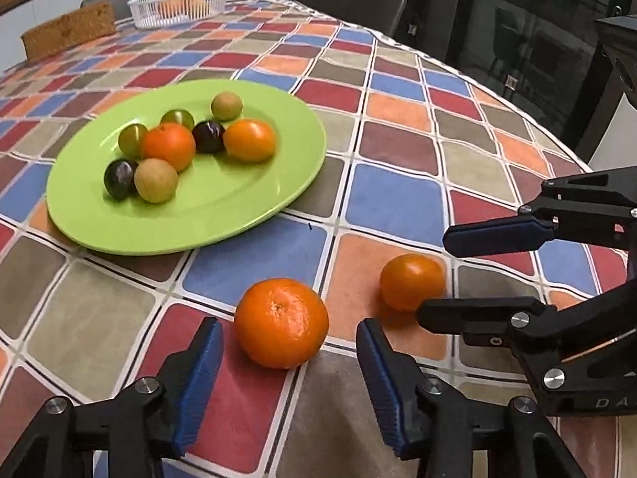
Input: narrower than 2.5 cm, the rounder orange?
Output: No
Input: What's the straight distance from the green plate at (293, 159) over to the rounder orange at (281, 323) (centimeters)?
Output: Approximately 12.8 cm
